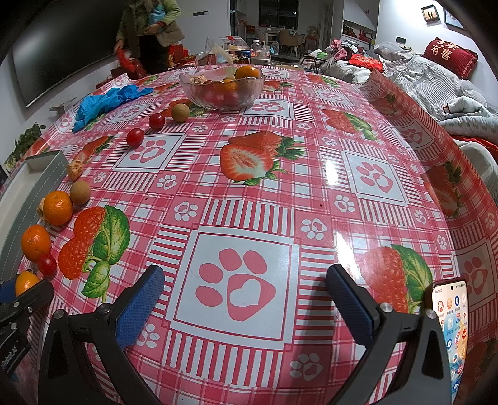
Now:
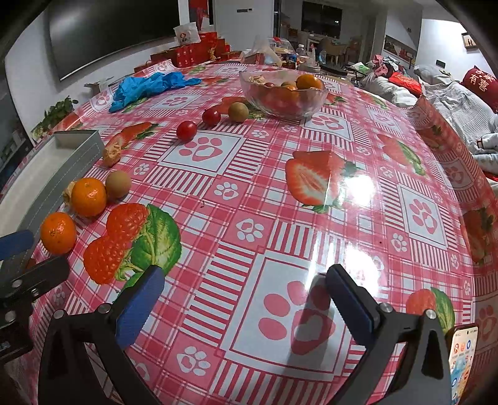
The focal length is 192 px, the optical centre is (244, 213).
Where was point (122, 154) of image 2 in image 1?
[83, 168]
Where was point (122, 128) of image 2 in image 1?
[84, 145]
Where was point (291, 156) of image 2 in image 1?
[227, 142]
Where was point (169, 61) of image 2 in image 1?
[125, 75]
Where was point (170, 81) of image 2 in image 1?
[125, 94]
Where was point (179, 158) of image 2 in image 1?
[130, 162]
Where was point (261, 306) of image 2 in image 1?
[196, 276]
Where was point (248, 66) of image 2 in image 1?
[197, 68]
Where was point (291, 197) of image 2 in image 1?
[224, 177]
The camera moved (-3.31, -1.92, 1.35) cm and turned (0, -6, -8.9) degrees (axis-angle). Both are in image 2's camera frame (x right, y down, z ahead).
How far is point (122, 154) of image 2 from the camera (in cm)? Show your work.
In image 1: (83, 168)
Lens distortion: too large to triangulate
Estimated depth: about 19.2 cm
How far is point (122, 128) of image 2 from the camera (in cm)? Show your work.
In image 1: (84, 145)
Lens distortion: too large to triangulate
Estimated depth: about 23.7 cm
